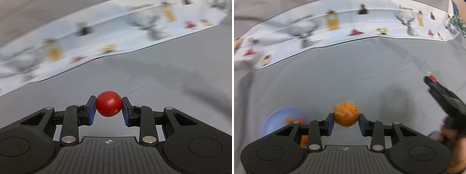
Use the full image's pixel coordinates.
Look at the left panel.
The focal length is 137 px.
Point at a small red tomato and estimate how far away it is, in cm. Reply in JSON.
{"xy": [108, 103], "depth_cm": 12.7}
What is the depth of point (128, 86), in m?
0.38
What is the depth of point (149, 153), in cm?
4.7
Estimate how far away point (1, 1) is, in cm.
45.3
